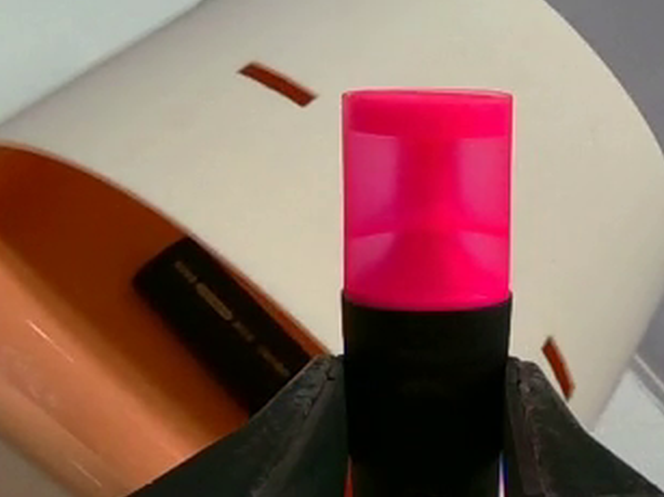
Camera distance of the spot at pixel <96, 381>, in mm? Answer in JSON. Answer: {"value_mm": 249}
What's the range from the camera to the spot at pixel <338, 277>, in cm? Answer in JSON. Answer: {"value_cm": 21.0}
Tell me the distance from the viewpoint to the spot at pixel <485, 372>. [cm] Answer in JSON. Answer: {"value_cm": 13.2}
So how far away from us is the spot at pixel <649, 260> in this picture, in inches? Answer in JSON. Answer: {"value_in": 11.7}
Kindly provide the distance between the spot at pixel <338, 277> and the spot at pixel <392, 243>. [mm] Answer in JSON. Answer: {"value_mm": 84}
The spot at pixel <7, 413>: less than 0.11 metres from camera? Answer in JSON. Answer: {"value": false}
